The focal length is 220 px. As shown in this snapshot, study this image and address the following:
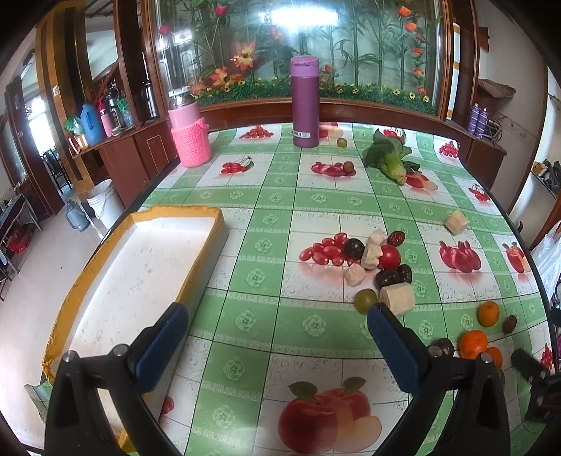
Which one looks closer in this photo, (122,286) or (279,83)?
(122,286)

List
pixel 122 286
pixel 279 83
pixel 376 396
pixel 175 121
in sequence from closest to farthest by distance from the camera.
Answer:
pixel 376 396
pixel 122 286
pixel 175 121
pixel 279 83

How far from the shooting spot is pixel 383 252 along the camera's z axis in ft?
0.717

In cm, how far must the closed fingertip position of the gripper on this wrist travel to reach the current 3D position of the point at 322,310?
9.6

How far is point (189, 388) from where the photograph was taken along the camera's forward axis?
155mm

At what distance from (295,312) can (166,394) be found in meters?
0.159

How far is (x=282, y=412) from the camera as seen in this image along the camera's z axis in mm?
140

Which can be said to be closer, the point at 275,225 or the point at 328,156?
the point at 275,225

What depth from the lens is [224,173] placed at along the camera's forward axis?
0.410 m

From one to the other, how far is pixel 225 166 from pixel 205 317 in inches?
12.89

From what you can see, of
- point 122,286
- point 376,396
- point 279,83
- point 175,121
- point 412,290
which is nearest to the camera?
point 376,396

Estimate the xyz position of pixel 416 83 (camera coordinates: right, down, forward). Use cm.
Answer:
(86.2, -98.1, 84.9)

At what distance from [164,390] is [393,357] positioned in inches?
7.61

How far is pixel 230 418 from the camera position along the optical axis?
5.38 inches

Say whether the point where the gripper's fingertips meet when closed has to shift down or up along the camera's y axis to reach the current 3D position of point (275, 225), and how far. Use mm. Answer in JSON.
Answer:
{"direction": "up", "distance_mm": 57}

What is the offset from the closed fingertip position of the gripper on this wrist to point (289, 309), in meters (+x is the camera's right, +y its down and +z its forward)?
(0.013, 0.034, 0.081)

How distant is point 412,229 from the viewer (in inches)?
10.81

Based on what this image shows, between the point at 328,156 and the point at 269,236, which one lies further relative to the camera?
the point at 328,156

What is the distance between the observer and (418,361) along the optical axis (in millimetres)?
59

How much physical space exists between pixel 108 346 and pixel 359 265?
0.322 m

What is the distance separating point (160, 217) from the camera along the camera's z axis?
291 mm

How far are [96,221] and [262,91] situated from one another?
201.8cm

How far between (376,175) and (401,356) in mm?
387

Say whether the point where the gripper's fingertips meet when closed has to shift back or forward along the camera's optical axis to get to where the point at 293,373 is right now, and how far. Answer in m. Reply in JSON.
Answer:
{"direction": "forward", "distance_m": 0.035}

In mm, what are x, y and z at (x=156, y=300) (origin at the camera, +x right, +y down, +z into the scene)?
(-144, 70, 222)

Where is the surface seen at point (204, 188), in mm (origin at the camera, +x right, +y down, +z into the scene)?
(-136, -98, 378)

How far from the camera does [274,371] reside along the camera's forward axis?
0.168 metres
